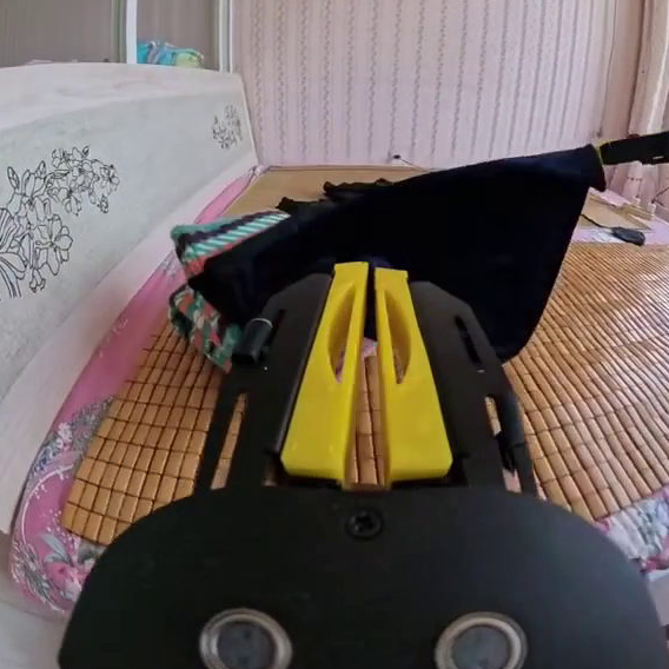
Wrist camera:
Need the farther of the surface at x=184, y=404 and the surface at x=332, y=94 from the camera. The surface at x=332, y=94.
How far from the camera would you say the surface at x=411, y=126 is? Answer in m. About 1.91 m.
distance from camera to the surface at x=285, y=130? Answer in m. About 1.96 m.
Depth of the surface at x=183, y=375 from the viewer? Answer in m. About 0.67 m.
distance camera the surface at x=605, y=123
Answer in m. About 1.73 m.
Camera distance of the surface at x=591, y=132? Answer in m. About 1.79 m.
